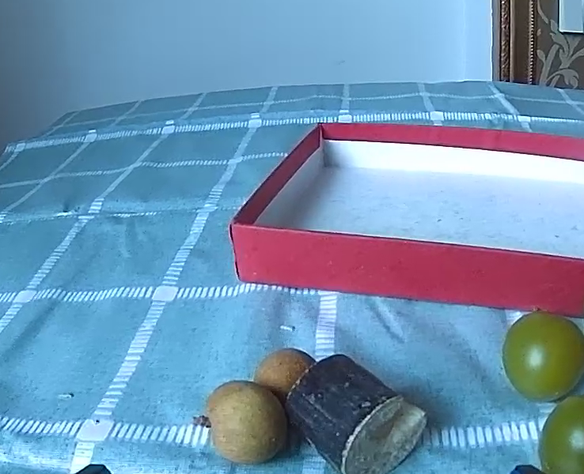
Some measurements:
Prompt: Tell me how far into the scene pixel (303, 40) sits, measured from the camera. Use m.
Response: ~0.931 metres

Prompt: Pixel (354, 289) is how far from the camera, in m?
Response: ~0.294 metres

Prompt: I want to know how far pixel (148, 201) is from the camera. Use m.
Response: ~0.430 metres

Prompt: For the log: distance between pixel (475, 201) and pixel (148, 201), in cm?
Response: ~23.3 centimetres

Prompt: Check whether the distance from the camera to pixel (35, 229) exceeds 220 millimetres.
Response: yes

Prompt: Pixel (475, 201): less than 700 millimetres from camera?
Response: yes

